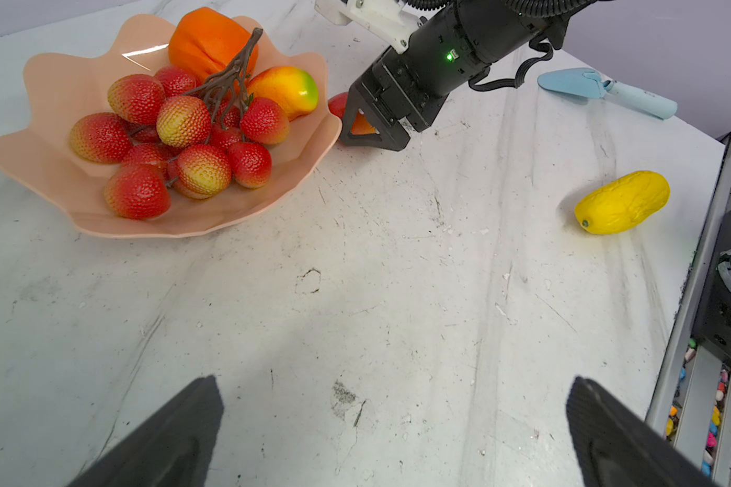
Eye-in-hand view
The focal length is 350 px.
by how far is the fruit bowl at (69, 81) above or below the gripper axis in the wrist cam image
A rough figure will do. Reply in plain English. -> That's 4 cm up, gripper frame.
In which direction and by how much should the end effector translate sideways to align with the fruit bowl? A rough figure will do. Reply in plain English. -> My estimate is 28 cm left.
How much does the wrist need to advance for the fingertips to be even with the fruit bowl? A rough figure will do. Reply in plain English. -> Approximately 26 cm.
